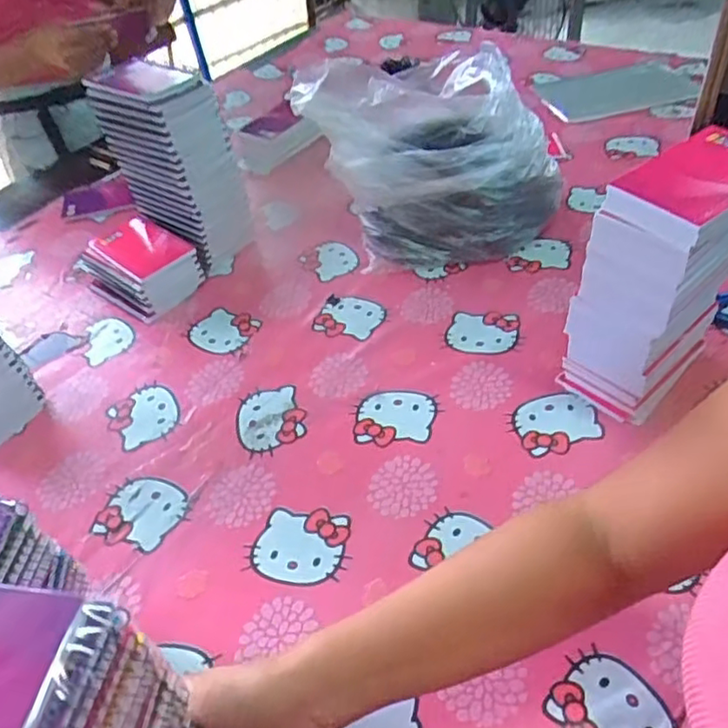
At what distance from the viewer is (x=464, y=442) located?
612 millimetres

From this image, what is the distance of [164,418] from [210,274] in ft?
0.856

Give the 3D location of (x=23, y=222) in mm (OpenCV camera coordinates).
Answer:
(-539, -224, 1000)

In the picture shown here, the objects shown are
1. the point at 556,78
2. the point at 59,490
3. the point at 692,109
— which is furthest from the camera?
the point at 556,78

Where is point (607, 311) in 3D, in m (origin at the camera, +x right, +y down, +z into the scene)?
(0.211, -0.045, 0.545)

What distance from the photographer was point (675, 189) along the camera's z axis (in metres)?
0.477

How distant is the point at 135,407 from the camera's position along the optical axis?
69.6 centimetres

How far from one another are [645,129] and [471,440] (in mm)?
691

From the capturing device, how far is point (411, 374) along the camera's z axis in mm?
687

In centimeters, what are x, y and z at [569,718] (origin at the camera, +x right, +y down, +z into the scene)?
(14.3, 24.7, 44.0)

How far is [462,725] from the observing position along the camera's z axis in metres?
0.442

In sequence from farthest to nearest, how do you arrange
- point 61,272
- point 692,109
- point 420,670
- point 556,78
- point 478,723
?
point 556,78 → point 692,109 → point 61,272 → point 478,723 → point 420,670

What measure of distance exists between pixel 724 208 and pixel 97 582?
0.582m

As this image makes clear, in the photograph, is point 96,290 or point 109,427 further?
point 96,290

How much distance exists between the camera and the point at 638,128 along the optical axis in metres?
1.015

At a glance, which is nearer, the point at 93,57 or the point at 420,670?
the point at 420,670

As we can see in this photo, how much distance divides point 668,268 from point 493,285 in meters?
0.303

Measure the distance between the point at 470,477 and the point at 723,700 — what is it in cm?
34.9

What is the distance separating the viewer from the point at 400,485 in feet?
1.941

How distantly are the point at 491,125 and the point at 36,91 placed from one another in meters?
0.966

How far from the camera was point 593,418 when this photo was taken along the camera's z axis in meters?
0.620

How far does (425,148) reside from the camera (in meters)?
0.738

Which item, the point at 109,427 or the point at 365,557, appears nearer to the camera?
the point at 365,557
